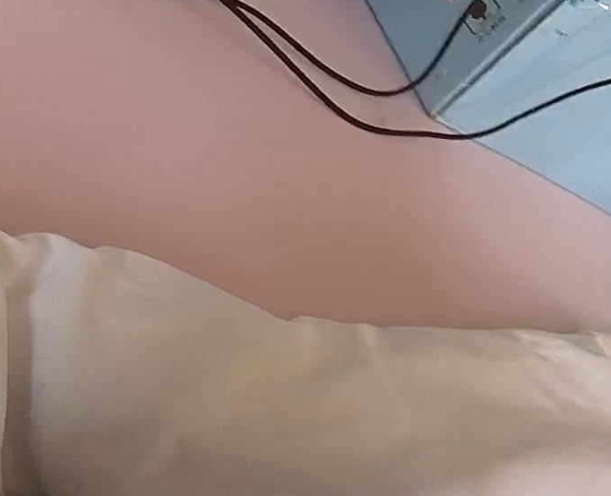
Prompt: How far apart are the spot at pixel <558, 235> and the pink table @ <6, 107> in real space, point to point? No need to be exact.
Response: 0.39 m

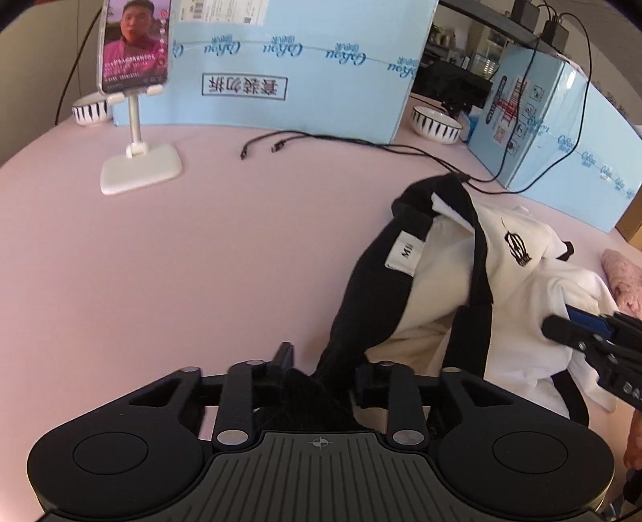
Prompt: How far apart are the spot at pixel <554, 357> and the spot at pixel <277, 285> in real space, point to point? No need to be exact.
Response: 0.22 m

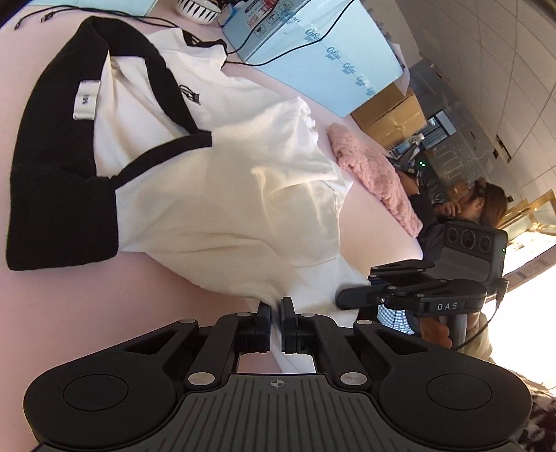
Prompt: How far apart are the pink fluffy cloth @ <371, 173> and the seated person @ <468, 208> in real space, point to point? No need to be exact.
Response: 0.65 m

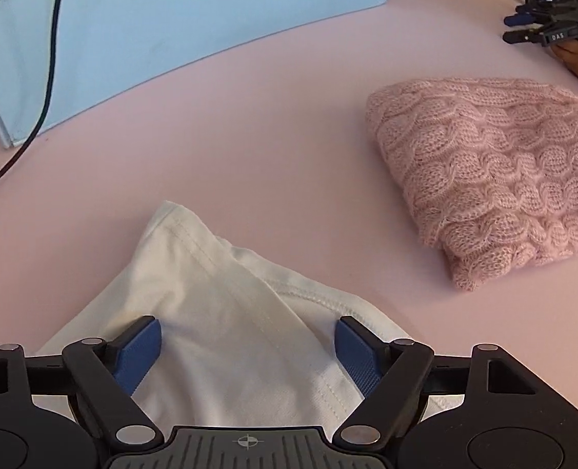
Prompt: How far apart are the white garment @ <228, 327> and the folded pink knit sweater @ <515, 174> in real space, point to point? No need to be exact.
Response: 0.18 m

